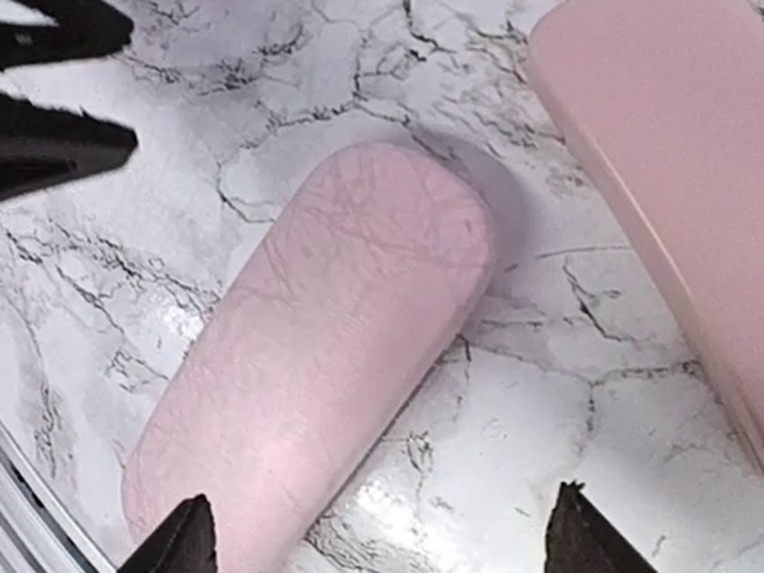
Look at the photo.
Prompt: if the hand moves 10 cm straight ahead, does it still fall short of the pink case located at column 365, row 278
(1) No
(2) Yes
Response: (1)

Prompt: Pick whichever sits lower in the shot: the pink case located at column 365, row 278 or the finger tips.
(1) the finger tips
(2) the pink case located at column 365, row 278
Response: (1)

